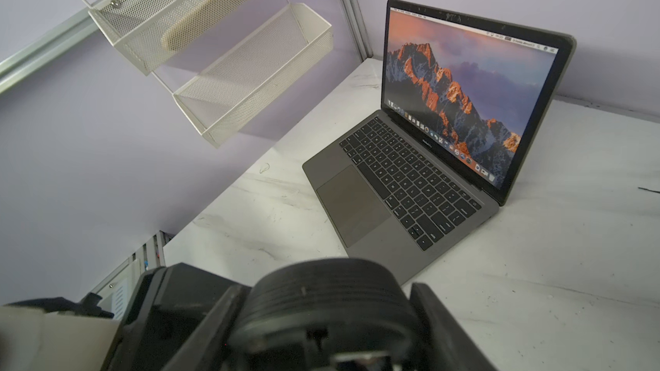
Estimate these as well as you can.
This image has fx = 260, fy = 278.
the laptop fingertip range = 37.3 cm.
